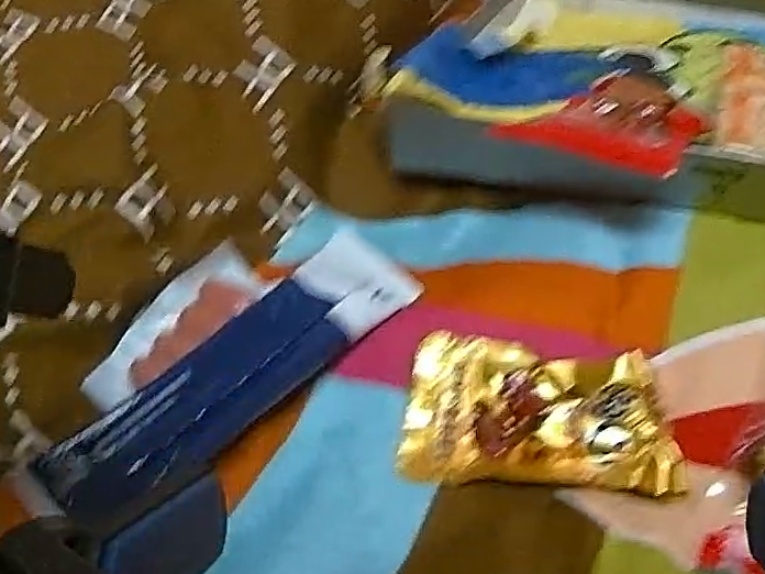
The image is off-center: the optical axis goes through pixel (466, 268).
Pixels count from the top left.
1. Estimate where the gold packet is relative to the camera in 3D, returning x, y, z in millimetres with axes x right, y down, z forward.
(3, 50, 305)
